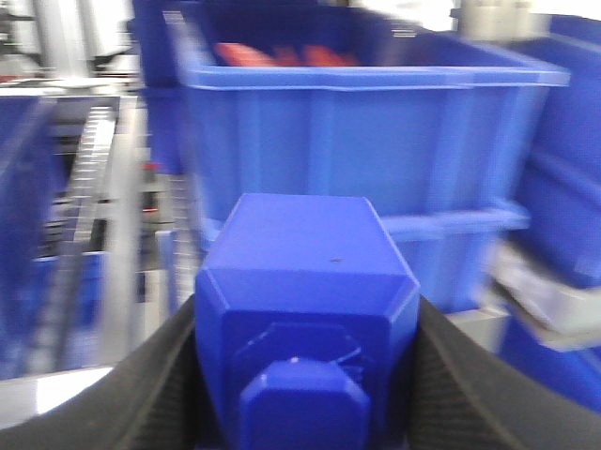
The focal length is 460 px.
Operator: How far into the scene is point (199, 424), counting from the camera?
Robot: Its depth is about 9.8 cm.
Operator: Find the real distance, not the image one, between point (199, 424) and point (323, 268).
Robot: 4.2 cm
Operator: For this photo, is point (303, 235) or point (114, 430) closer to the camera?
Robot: Should be point (114, 430).
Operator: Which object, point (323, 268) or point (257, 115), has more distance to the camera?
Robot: Point (257, 115) is the more distant one.
